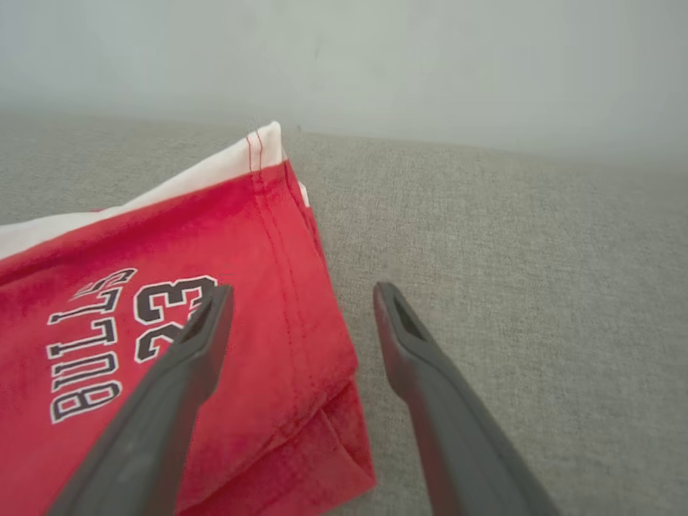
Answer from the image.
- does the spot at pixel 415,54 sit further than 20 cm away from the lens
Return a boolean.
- true
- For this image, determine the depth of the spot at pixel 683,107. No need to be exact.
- 32 cm
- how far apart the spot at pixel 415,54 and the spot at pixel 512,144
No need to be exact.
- 14 cm
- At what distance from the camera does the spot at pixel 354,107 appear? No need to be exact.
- 39 cm
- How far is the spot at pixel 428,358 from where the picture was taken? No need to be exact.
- 8 cm
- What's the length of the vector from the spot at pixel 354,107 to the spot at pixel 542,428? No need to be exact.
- 35 cm
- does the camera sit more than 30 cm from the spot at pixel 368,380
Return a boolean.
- false
